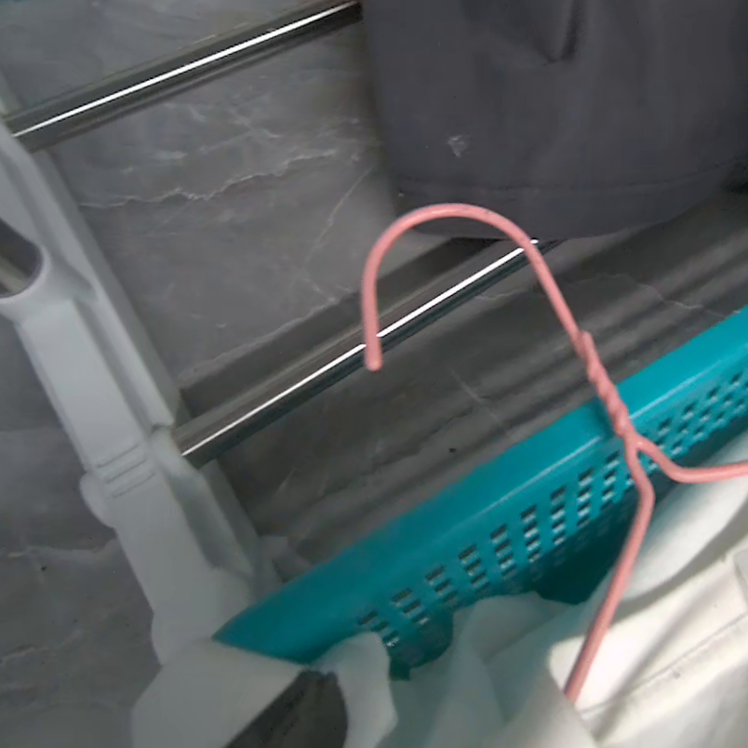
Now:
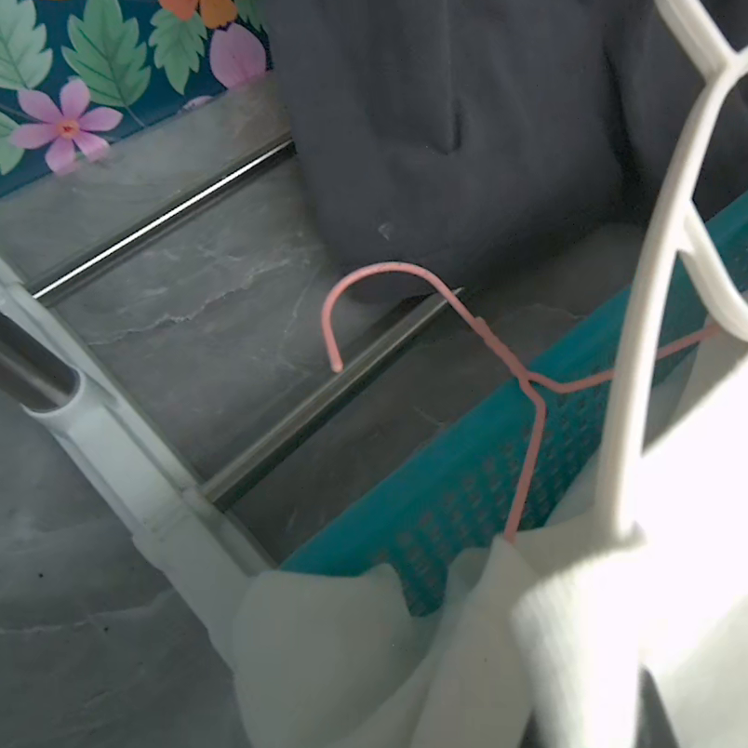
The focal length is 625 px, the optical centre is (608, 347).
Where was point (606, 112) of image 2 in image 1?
out of view
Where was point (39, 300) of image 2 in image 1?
[22, 139]
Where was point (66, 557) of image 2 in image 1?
[11, 468]
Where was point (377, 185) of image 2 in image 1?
[456, 85]
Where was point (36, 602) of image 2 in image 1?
out of view
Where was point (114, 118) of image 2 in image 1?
out of view
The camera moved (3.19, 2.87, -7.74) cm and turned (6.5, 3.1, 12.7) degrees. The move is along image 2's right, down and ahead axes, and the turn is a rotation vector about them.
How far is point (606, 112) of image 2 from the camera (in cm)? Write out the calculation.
Match in image 1: out of view, so can't triangulate
Depth by eye ≈ 39.4 cm
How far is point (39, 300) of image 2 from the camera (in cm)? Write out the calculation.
Match in image 1: (22, 139)
Lens distortion: small, but non-square pixels can throw off triangulation
Depth by eye ≈ 33.2 cm
